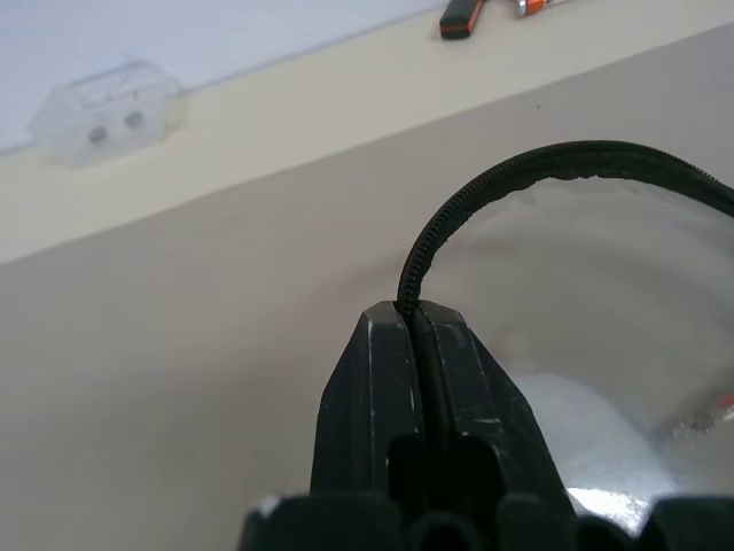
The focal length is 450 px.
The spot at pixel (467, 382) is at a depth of 6.6cm.
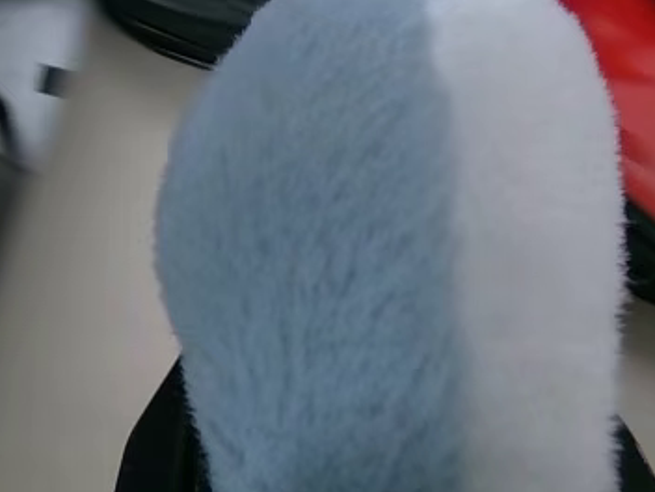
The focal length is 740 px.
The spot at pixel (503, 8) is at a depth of 6.0cm.
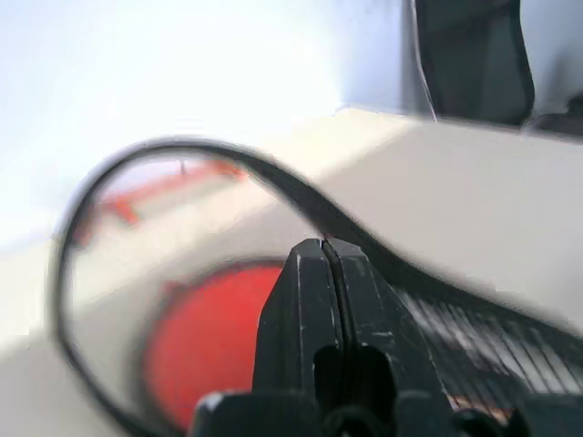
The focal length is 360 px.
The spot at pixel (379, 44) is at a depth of 85.2cm.
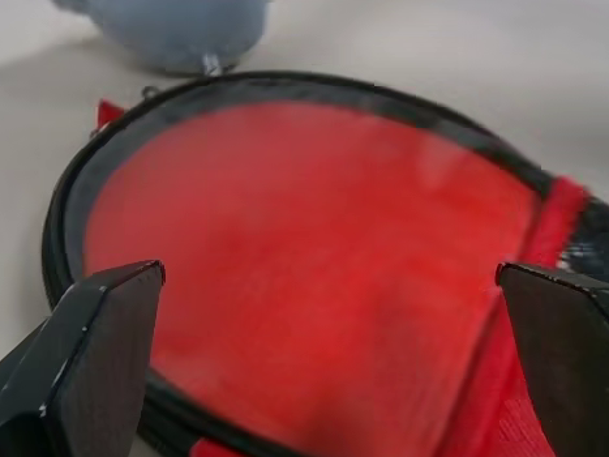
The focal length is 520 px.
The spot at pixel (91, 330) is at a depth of 6.7cm.
